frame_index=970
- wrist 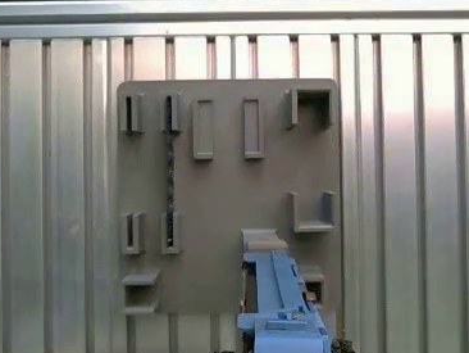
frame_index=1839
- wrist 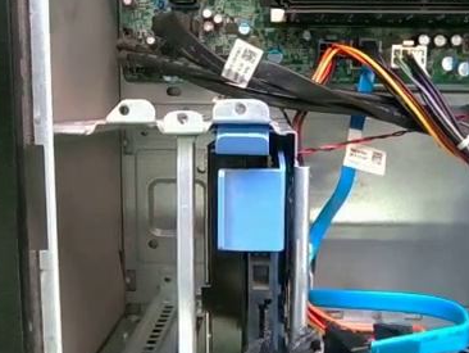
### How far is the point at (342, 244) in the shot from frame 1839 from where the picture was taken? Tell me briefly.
It's 32.2 cm away.

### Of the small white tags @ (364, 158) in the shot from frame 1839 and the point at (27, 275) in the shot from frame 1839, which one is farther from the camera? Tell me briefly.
The small white tags @ (364, 158) in the shot from frame 1839 is further.

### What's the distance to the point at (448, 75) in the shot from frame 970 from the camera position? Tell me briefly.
It's about 48.2 cm away.

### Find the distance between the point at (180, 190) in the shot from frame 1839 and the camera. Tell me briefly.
Approximately 16.4 cm.

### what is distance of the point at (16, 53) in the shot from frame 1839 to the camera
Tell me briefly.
The depth is 14.3 cm.

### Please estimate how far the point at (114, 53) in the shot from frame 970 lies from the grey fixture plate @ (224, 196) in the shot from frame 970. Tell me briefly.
About 17.2 cm, straight-line.

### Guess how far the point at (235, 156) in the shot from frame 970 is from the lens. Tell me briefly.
Around 47.1 cm.

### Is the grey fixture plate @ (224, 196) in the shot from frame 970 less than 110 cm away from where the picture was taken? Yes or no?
yes

